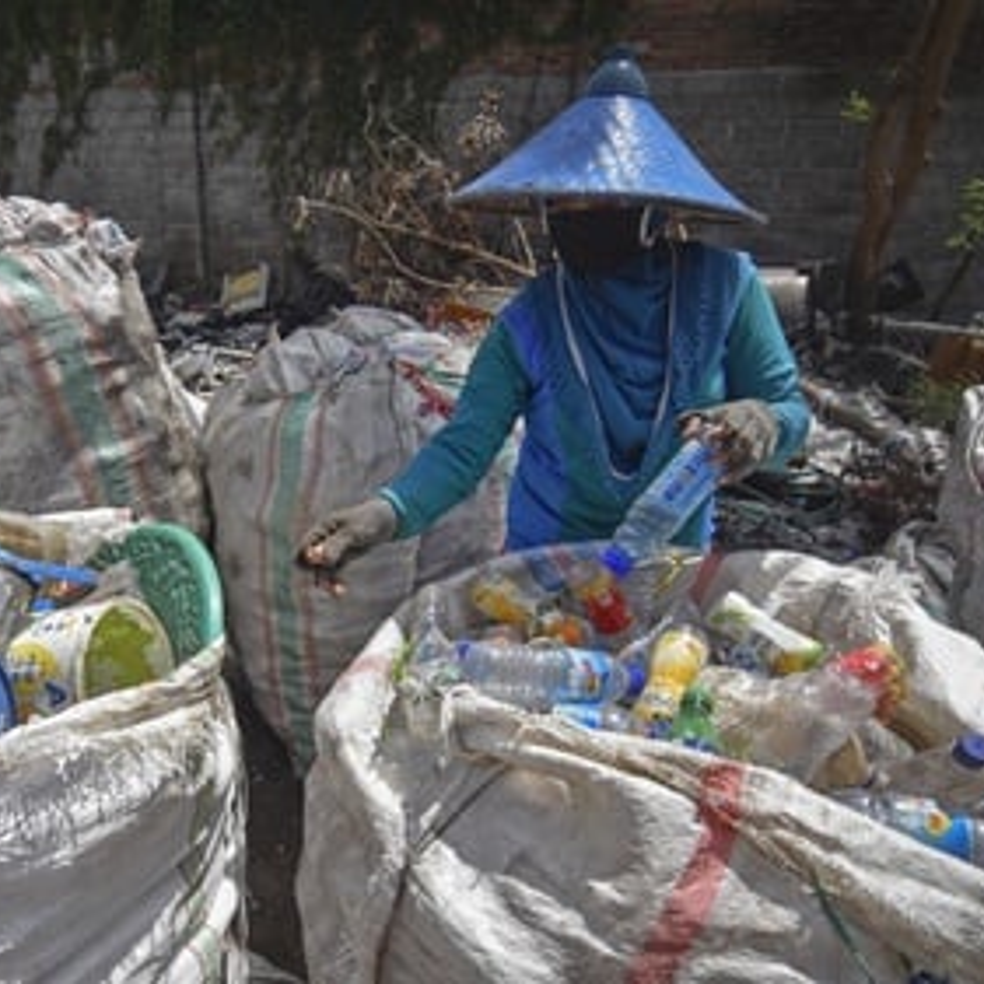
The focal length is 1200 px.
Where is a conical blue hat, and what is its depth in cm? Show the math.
Location: (607, 155)
Edge pixels: (449, 197), (761, 215)
Size in the image = √((761 - 449)² + (215 - 197)²) = 313 px
True size ≈ 43.8 cm
Depth = focal length × true size / size in the image = 1200 × 43.8 / 313 = 167.9 cm
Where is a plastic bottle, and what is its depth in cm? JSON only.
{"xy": [964, 835], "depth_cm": 118.0}
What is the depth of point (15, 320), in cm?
220.6
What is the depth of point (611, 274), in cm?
178.5
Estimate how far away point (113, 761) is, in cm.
131.2
